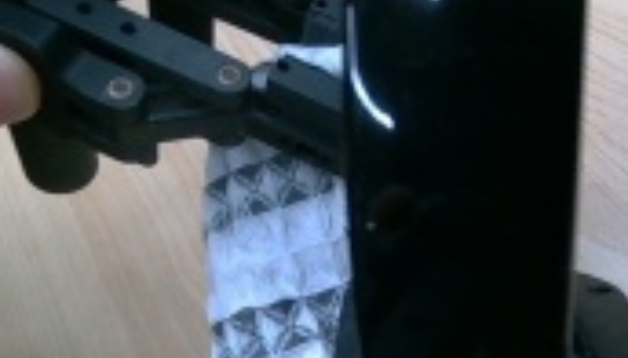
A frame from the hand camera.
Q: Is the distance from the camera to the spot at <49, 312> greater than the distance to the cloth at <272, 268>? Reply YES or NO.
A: YES
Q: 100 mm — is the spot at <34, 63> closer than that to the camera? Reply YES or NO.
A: NO
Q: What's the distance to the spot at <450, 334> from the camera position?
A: 63 mm
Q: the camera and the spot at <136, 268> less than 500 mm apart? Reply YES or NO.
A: YES
